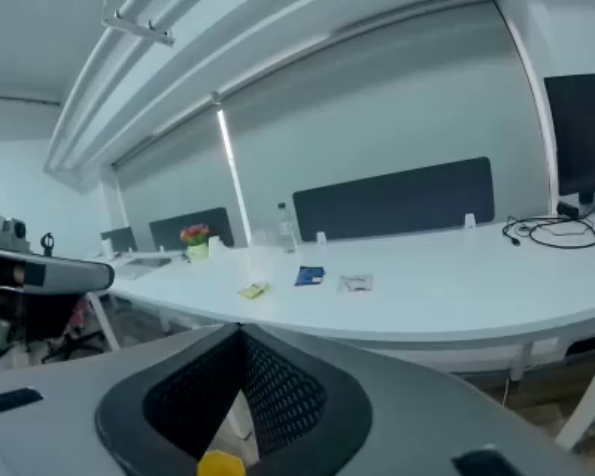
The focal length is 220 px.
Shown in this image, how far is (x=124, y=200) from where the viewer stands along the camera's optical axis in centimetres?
211.3

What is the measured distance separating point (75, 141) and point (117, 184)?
729 mm

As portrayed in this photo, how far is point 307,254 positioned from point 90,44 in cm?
324.2

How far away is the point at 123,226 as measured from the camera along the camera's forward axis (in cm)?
217.4

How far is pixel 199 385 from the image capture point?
7.6cm

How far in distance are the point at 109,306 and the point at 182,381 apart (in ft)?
11.298

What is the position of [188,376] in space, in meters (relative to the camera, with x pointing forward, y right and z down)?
(0.070, -0.037, 0.052)

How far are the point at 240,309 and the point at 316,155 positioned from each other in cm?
93.8

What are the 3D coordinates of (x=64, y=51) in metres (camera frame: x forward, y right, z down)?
(1.202, -2.568, -2.185)

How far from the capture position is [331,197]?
3.150 ft

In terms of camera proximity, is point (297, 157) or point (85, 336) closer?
point (297, 157)

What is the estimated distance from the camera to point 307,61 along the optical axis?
42.20 inches

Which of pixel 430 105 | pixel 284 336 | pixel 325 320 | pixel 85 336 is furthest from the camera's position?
pixel 85 336

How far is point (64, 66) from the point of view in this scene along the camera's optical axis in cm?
139.1

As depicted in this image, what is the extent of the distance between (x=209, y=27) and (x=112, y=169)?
6.998 feet

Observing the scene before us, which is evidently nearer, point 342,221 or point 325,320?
point 325,320

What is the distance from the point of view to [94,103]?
3.601ft

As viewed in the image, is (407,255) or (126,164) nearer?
(407,255)

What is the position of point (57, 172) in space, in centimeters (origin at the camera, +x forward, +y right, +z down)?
(188.1, -317.5, -84.1)

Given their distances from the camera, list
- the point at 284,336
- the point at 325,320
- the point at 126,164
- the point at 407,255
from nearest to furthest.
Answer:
the point at 284,336 < the point at 325,320 < the point at 407,255 < the point at 126,164

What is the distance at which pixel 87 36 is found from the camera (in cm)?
120.1

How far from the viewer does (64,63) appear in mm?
1353

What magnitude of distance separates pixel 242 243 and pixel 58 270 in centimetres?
146.9
